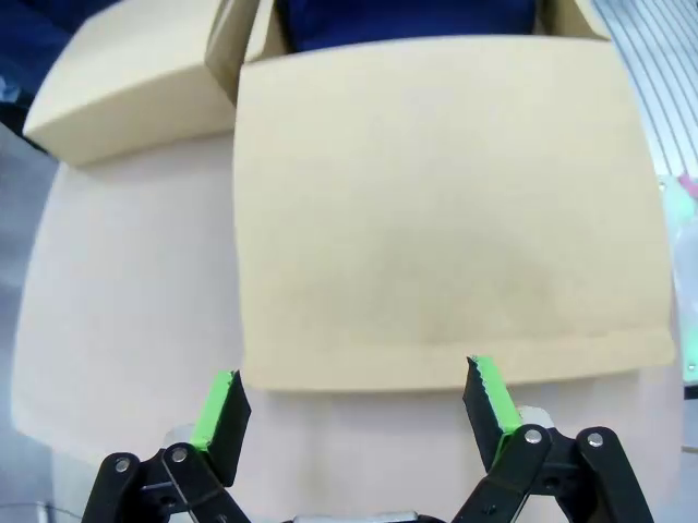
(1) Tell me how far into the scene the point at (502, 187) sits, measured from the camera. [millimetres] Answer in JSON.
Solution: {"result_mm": 189}
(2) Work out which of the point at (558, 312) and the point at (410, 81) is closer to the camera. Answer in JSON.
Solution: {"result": "point at (558, 312)"}
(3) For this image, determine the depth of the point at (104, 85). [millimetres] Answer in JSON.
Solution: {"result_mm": 269}
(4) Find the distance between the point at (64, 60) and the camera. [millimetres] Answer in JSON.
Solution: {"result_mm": 315}
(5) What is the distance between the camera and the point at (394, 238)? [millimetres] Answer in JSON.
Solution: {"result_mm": 198}
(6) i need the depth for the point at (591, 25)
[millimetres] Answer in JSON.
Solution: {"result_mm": 198}
